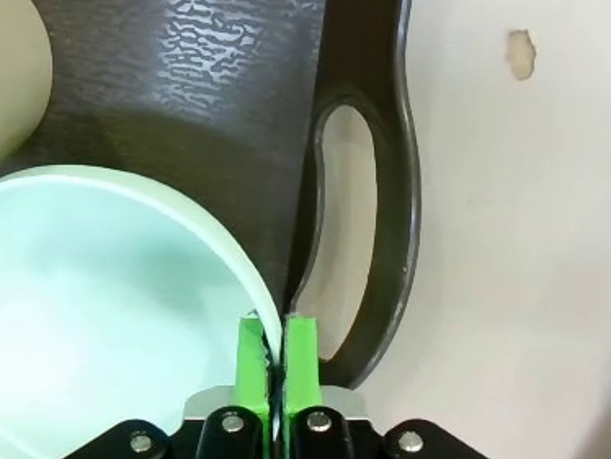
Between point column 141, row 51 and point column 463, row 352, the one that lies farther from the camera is point column 463, row 352.
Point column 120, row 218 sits 15.8 centimetres from the camera.
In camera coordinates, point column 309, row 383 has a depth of 12.2 centimetres.
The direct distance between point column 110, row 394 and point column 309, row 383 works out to 9.1 centimetres.
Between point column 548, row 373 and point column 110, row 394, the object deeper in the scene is point column 548, row 373.
